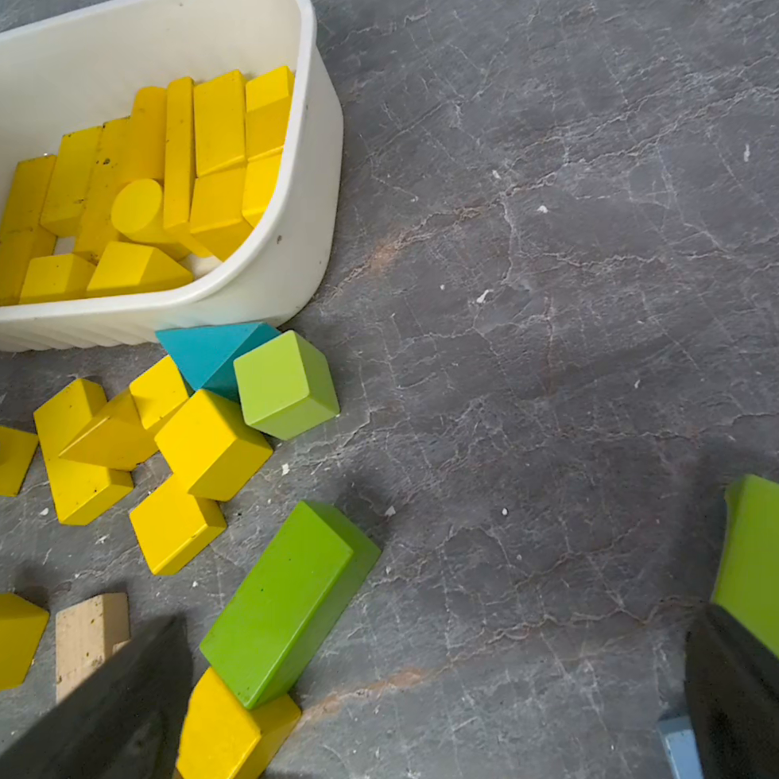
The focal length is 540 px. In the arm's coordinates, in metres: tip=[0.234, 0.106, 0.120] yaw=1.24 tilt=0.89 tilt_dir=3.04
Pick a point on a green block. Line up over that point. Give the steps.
Green block: pixel (292, 598)
Spot straight below the gripper: (516, 624)
Gap right in the image ~ -0.077 m
Gap up in the image ~ 0.008 m
Image right, in the arm's axes = (cos(yaw), sin(yaw)) = (cos(1.24), sin(1.24)) = (0.325, 0.946)
Image up, in the arm's axes = (-sin(yaw), cos(yaw)) = (-0.946, 0.325)
Move = gap right * image right + gap up * image up = -0.077 * (0.325, 0.946) + 0.008 * (-0.946, 0.325) = (-0.033, -0.070) m
New position = tip + move = (0.234, 0.106) + (-0.033, -0.070) = (0.201, 0.036) m
Distance to move = sqrt((-0.033)**2 + (-0.070)**2) = 0.077 m
Lined up before moving (within 0.02 m)? 0.077 >= 0.02, so no
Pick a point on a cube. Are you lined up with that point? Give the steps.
Cube: pixel (286, 389)
Spot straight below the gripper: (516, 624)
Gap right in the image ~ -0.084 m
Gap up in the image ~ 0.080 m
Image right, in the arm's axes = (cos(yaw), sin(yaw)) = (cos(1.24), sin(1.24)) = (0.325, 0.946)
Image up, in the arm's axes = (-sin(yaw), cos(yaw)) = (-0.946, 0.325)
Move = gap right * image right + gap up * image up = -0.084 * (0.325, 0.946) + 0.080 * (-0.946, 0.325) = (-0.103, -0.053) m
New position = tip + move = (0.234, 0.106) + (-0.103, -0.053) = (0.131, 0.053) m
Distance to move = sqrt((-0.103)**2 + (-0.053)**2) = 0.116 m
Lined up (within 0.02 m)? 0.116 >= 0.02, so no
